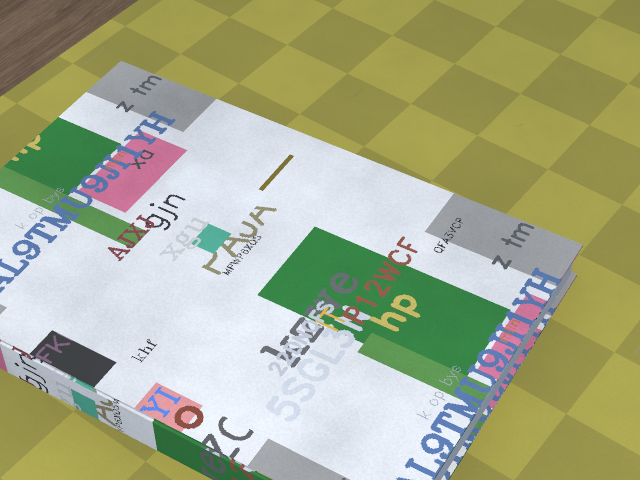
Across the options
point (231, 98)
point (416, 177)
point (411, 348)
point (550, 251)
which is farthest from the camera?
point (231, 98)

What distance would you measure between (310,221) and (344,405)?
0.275ft

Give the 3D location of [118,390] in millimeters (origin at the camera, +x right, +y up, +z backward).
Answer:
(-66, -49, -430)

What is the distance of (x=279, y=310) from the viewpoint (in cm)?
45.3

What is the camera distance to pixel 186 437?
1.372 ft

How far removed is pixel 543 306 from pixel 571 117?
0.122m

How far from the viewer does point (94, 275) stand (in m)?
0.465

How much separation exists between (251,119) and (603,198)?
0.141 m

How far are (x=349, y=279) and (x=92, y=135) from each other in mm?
125

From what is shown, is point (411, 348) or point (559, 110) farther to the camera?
point (559, 110)

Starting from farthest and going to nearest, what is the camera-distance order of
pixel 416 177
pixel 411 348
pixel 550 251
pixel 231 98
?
pixel 231 98, pixel 416 177, pixel 550 251, pixel 411 348

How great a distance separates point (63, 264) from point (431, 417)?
144 millimetres

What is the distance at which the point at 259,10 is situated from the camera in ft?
1.966

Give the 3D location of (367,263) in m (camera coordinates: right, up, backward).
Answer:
(0.017, -0.008, -0.468)

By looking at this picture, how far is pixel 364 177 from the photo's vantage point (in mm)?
498

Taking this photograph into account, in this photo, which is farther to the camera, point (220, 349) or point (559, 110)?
point (559, 110)

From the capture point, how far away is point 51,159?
50.7 cm

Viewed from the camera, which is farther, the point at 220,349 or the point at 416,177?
the point at 416,177

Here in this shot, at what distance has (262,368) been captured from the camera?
1.430 feet

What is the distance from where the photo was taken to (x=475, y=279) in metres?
0.462

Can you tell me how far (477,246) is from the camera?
473 millimetres

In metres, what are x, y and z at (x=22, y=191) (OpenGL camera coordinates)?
(-0.112, 0.018, -0.495)

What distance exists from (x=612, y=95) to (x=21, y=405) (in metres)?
0.276
